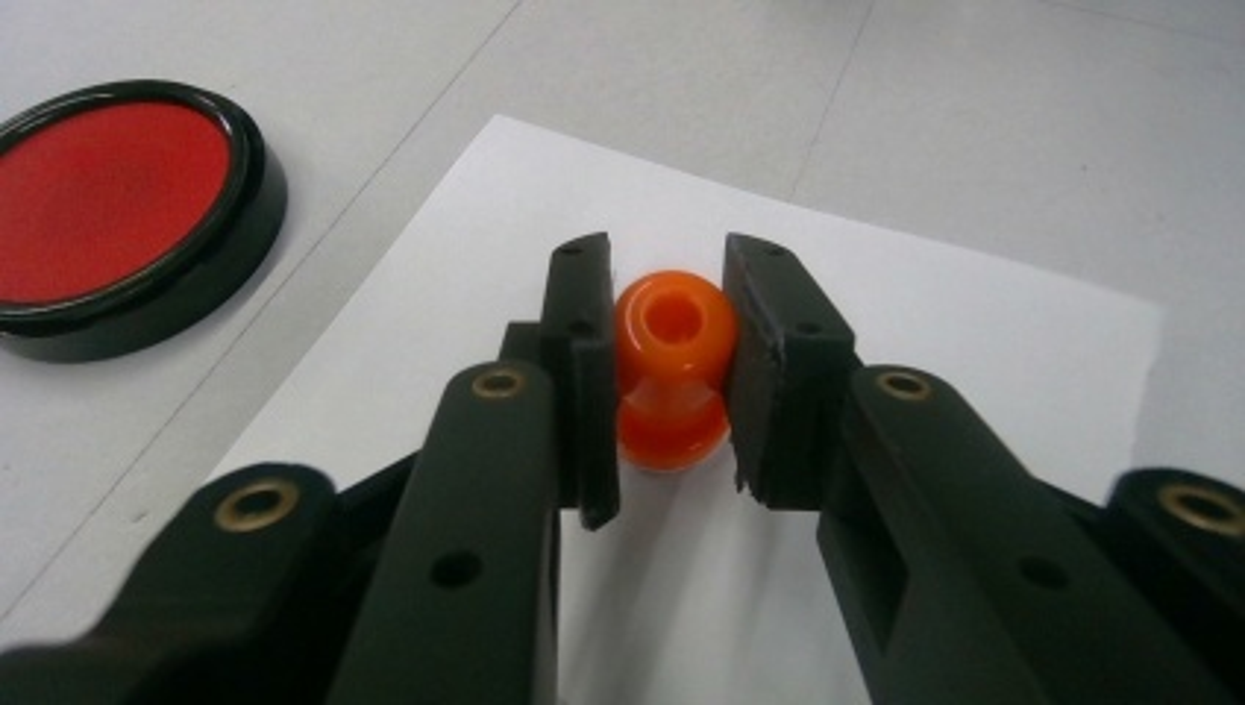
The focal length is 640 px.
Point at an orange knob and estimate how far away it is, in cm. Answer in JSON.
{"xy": [670, 315], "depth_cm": 10.0}
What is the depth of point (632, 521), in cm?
10.8
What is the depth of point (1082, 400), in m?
0.116
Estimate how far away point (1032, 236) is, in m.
0.135
